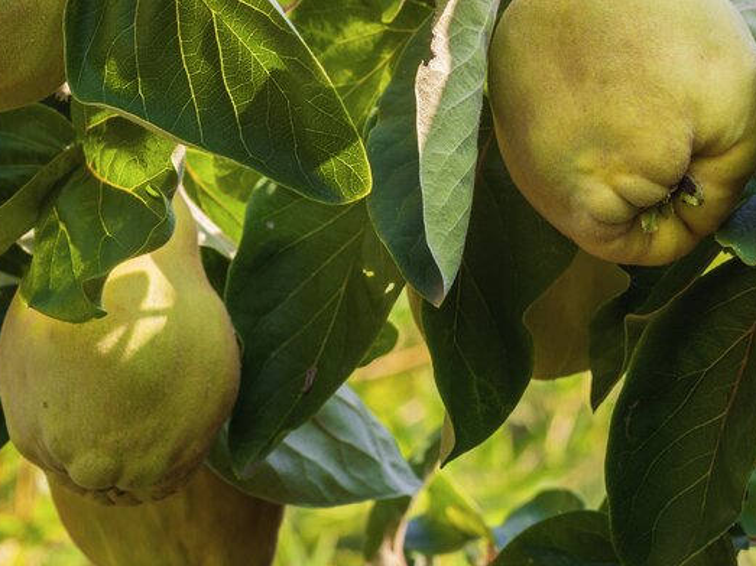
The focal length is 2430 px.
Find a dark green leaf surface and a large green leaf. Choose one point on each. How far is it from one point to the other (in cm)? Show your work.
Dark green leaf surface: pixel (205, 48), depth: about 68.7 cm
Large green leaf: pixel (490, 305), depth: about 73.8 cm
Offset across the image: about 10.9 cm
Depth offset = 73.8 - 68.7 = 5.1 cm
Straight-line distance = sqrt(offset across the image^2 + depth offset^2) = sqrt(10.9^2 + 5.1^2) = 12.0 cm
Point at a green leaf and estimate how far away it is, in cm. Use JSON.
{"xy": [454, 100], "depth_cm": 64.8}
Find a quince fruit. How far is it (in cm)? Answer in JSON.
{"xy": [628, 97], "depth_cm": 63.9}
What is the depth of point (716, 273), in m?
0.70
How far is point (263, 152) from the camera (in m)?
0.68
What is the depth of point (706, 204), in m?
0.66
